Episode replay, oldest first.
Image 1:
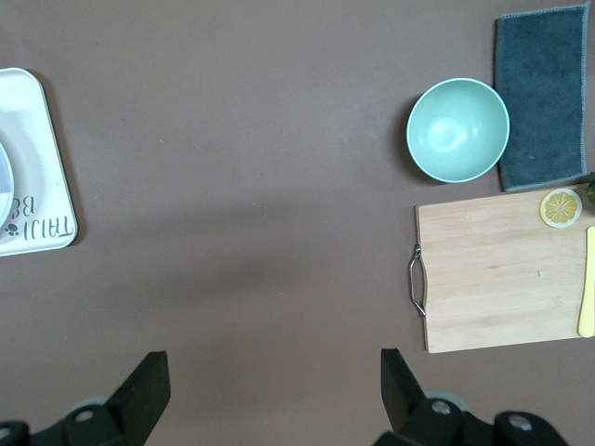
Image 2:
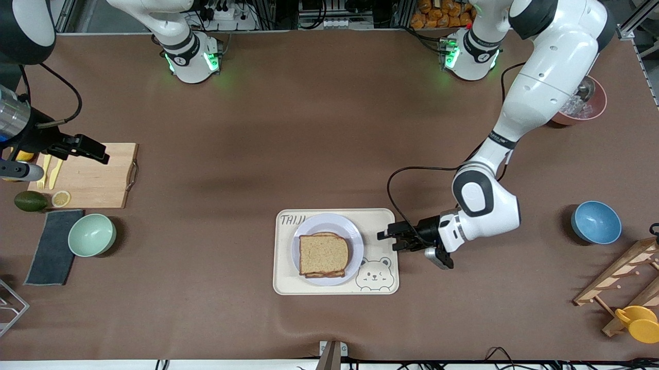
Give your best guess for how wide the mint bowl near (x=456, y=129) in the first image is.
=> roughly 5.1 inches
